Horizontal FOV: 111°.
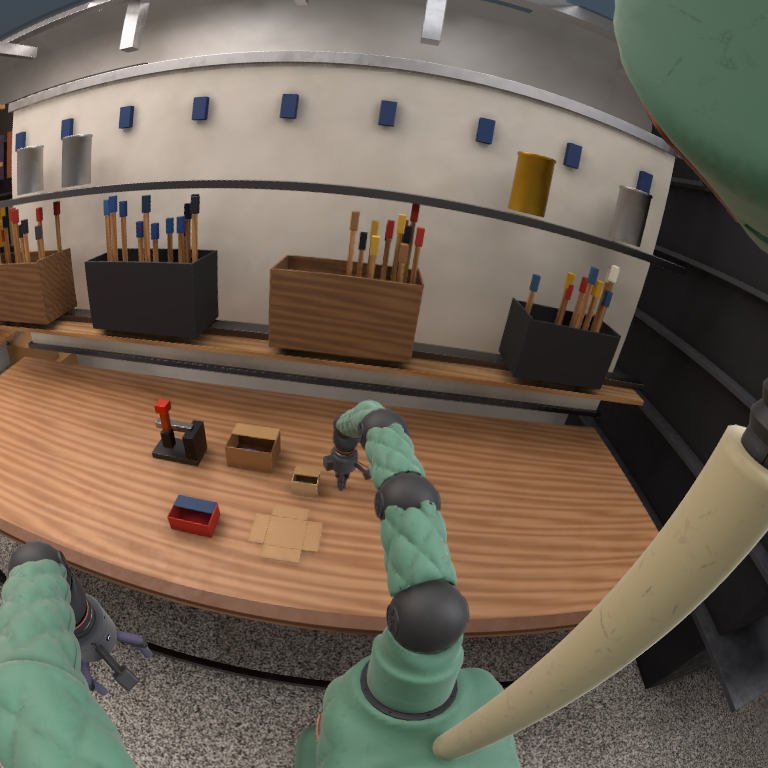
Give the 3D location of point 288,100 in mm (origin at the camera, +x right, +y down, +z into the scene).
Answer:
(-362, -1075, 1208)

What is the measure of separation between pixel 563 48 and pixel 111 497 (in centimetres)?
337.2

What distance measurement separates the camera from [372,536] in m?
1.091

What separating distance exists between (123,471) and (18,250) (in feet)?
3.521

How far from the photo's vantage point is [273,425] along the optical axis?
147.6 centimetres

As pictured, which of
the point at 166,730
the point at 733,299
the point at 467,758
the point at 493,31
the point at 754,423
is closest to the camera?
the point at 754,423

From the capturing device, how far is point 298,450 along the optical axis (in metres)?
1.374

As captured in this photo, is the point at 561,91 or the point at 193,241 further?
the point at 561,91

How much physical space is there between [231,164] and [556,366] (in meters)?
1.480

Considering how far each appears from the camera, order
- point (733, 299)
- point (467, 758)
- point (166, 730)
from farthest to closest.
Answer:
1. point (733, 299)
2. point (166, 730)
3. point (467, 758)

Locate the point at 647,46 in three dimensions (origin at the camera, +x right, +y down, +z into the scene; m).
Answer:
(0.077, -0.099, 0.067)

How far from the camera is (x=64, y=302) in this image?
4.332 feet

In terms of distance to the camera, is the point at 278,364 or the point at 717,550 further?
the point at 278,364

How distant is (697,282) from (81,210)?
3.027 m

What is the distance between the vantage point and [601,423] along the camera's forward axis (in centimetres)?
230.1

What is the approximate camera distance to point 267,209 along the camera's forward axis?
145.4 centimetres

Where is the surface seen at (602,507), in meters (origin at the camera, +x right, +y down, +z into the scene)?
(0.820, 0.463, 1.284)

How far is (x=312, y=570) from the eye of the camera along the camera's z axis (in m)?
0.958

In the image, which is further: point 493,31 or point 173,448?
point 493,31

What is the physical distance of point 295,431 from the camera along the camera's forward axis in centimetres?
146.5

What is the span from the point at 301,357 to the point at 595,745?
2.103 metres

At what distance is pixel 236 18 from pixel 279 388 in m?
2.800

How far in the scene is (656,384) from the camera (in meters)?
1.795
